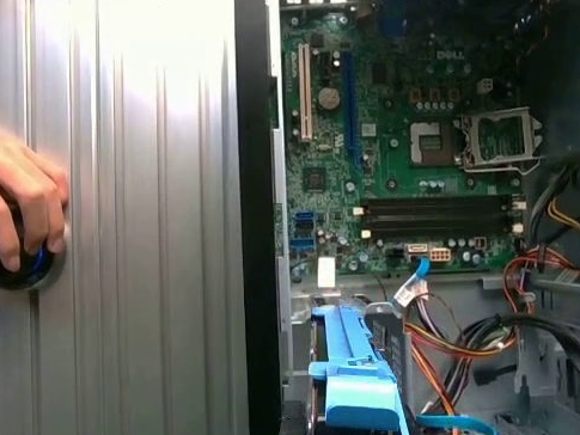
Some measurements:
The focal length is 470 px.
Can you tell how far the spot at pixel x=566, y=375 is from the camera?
It's roughly 0.376 m from the lens.
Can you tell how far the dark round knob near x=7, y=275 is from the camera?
It's roughly 0.403 m from the lens.
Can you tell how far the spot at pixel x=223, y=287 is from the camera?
It's roughly 0.444 m from the lens.
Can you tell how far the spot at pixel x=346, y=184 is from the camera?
It's roughly 0.432 m from the lens.
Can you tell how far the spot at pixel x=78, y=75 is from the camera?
It's roughly 0.456 m from the lens.
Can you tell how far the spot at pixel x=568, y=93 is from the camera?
It's roughly 0.370 m from the lens.
